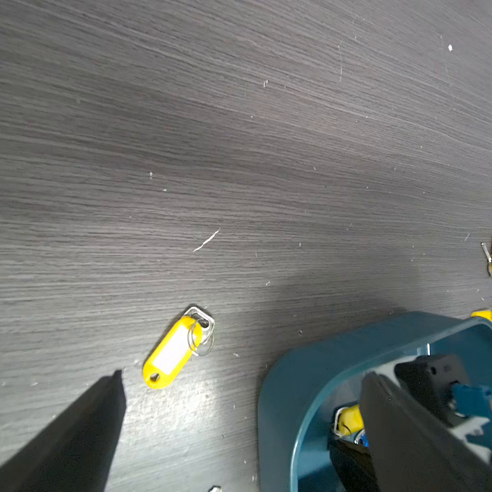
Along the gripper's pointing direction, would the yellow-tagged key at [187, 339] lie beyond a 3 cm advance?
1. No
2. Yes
2
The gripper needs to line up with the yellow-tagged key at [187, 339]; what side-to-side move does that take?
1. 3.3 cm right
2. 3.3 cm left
2
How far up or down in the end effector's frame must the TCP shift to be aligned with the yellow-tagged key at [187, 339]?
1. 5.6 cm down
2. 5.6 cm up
1
